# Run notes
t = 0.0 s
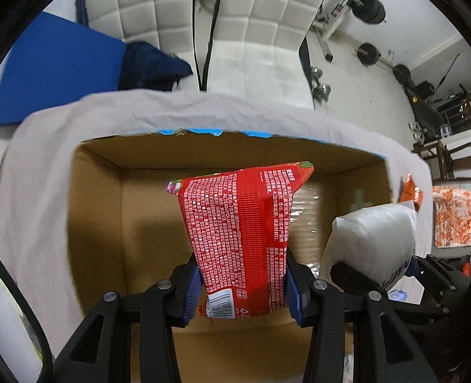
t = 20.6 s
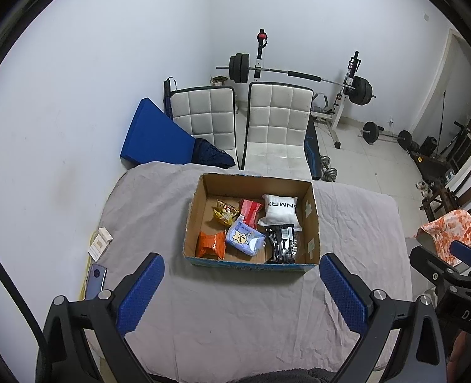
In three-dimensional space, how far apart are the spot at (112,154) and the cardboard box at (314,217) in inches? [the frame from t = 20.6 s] Between the spot at (112,154) and the cardboard box at (314,217), the distance is 29.0 inches.
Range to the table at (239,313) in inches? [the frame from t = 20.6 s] The table at (239,313) has a depth from the camera of 16.8 inches.
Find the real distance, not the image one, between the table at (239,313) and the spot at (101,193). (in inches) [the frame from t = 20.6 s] The segment joining the table at (239,313) and the spot at (101,193) has a length of 23.9 inches.
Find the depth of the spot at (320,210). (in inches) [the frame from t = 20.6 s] From the lens, the spot at (320,210) is about 24.0 inches away.
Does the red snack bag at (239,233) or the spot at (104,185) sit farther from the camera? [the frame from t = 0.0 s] Looking at the red snack bag at (239,233) and the spot at (104,185), the one further back is the spot at (104,185).
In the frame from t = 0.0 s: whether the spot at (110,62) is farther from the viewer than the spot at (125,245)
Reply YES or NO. YES
